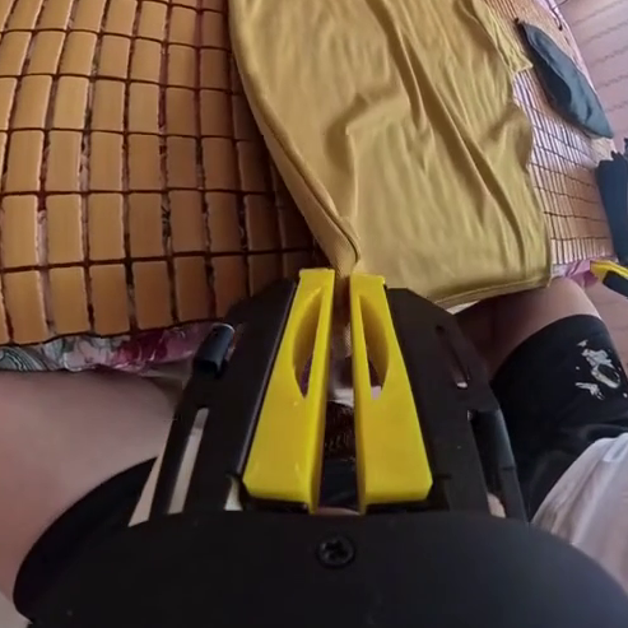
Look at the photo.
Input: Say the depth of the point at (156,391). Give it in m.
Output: 0.25
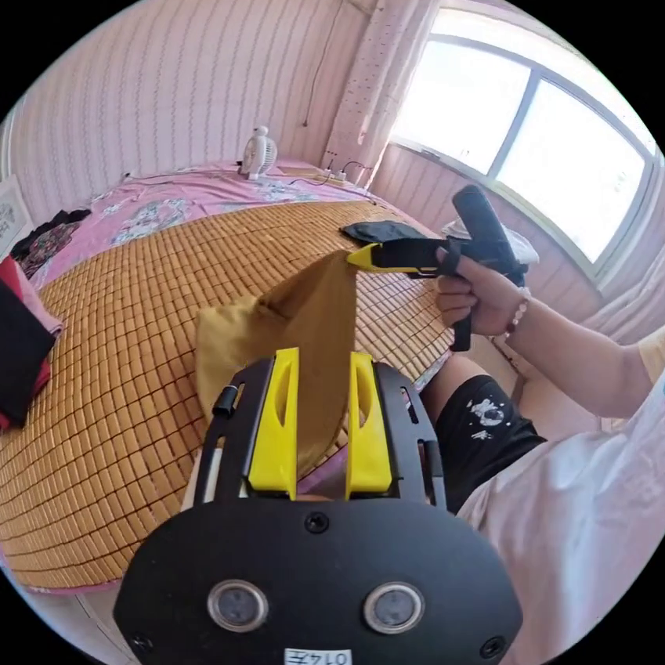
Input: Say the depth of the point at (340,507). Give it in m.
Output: 0.05
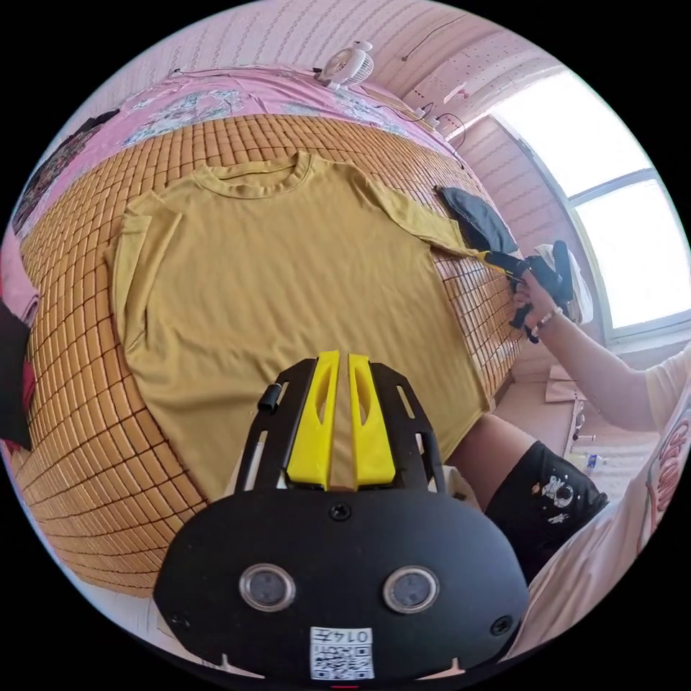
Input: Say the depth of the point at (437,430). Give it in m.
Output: 0.31
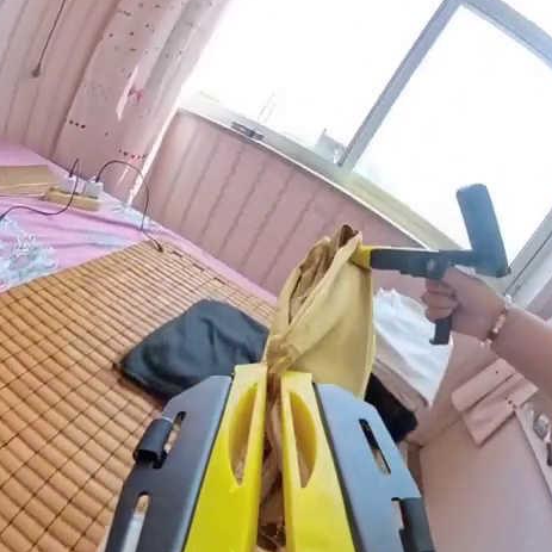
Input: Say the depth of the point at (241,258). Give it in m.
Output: 1.71
